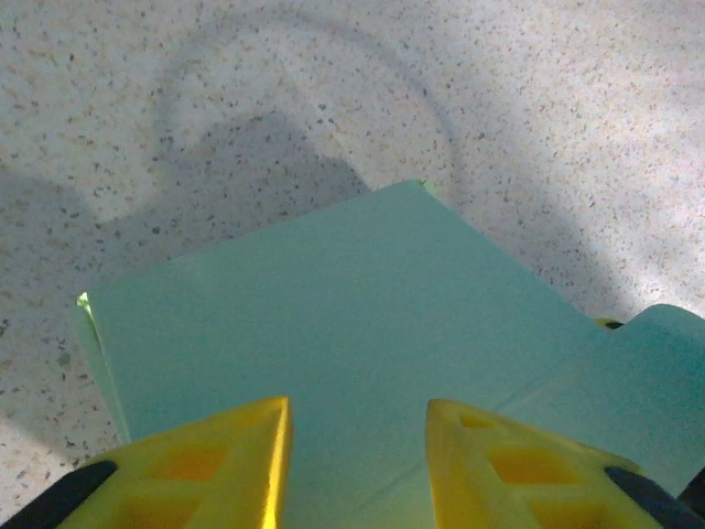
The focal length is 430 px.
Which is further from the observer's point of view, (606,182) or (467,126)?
(606,182)

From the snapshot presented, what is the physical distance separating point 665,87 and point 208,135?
1.314 ft

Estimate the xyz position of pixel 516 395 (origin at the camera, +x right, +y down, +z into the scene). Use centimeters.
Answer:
(5.1, 4.1, 13.4)

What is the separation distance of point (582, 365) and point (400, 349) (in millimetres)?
61

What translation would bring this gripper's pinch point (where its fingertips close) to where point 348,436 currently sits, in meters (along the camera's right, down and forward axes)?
(-0.002, 0.015, 0.029)

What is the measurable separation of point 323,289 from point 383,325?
0.03m

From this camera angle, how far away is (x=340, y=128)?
23.7cm

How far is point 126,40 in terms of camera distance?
0.20 metres

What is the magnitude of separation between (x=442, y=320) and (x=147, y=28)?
19.6cm

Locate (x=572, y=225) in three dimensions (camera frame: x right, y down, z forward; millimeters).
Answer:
(152, -27, 295)

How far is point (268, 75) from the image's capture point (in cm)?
22.6

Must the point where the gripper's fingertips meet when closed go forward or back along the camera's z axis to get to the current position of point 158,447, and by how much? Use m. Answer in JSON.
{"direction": "back", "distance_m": 0.025}

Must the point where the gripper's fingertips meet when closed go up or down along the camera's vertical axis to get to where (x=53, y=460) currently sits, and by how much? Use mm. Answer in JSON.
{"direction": "down", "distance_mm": 40}

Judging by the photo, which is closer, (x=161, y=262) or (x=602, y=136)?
(x=161, y=262)

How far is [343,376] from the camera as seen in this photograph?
0.446 feet

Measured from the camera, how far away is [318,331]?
0.15 m

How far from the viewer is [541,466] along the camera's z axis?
69 millimetres

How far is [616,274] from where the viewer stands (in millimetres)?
303

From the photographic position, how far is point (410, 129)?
0.841ft

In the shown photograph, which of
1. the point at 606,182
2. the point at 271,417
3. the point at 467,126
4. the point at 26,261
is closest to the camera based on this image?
the point at 271,417

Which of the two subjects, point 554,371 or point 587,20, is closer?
point 554,371

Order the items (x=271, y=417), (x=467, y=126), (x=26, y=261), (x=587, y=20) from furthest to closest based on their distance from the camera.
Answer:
(x=587, y=20) → (x=467, y=126) → (x=26, y=261) → (x=271, y=417)

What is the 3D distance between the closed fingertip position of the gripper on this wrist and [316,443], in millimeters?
34

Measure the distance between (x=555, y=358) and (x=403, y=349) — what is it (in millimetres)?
52

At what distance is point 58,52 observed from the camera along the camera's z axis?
0.19 metres

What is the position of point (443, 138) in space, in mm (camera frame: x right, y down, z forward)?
(56, -78, 265)

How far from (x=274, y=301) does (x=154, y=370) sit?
4.5 centimetres
